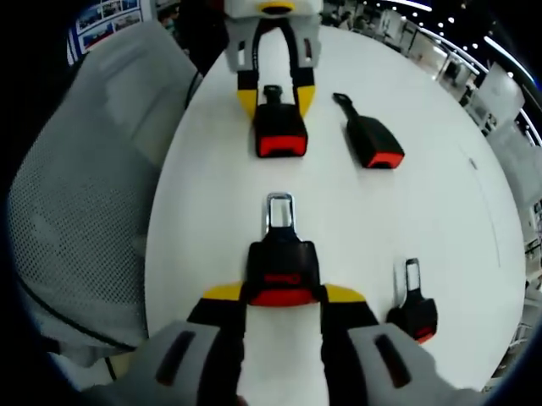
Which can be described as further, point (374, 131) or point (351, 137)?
point (351, 137)

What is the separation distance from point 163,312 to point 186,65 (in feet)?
1.262

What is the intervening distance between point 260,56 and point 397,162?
388mm

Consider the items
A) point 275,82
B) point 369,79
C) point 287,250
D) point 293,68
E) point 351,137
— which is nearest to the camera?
point 287,250

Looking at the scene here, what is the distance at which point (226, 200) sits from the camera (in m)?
0.152

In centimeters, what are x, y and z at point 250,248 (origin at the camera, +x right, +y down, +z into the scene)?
(-1.9, 3.0, 12.6)

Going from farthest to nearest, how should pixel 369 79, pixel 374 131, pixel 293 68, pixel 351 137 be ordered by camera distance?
pixel 369 79
pixel 351 137
pixel 374 131
pixel 293 68

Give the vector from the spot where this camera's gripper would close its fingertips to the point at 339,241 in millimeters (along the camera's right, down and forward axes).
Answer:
(48, -33, 15)

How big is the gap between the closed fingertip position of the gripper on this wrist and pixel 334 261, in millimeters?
46

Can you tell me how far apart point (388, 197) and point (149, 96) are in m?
0.334

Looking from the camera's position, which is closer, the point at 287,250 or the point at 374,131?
the point at 287,250

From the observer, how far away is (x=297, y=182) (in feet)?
0.532

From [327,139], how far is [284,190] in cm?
8.6

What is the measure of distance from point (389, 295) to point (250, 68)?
0.249 m

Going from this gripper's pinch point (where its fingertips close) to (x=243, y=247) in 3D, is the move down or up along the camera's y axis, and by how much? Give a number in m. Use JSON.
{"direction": "up", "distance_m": 0.030}

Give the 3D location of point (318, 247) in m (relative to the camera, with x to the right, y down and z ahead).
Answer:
(0.034, 0.032, 0.138)

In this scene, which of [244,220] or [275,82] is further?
[275,82]

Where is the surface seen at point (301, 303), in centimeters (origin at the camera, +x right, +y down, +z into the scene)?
(1.6, 6.4, 10.5)

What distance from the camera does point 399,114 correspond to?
235 mm

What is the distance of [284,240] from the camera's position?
0.419 ft

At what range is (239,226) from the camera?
143 mm

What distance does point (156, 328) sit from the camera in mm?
100

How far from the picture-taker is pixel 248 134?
187 millimetres

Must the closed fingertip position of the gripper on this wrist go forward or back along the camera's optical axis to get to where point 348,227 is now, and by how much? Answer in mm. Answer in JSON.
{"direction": "forward", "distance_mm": 20}

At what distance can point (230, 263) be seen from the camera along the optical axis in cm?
13.0

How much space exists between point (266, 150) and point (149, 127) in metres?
0.177

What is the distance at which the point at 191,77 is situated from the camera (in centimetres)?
25.0
